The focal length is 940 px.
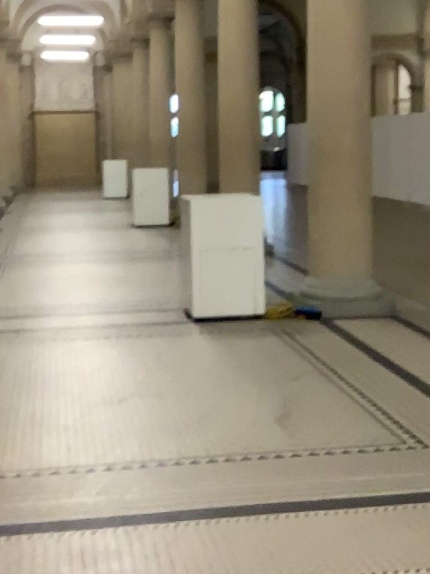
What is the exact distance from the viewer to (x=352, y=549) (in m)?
3.49

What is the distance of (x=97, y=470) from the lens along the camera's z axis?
14.2 ft

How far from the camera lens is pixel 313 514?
3.80 metres

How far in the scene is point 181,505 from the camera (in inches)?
154

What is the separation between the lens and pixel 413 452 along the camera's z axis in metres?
4.46

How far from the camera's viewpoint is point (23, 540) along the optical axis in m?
3.62
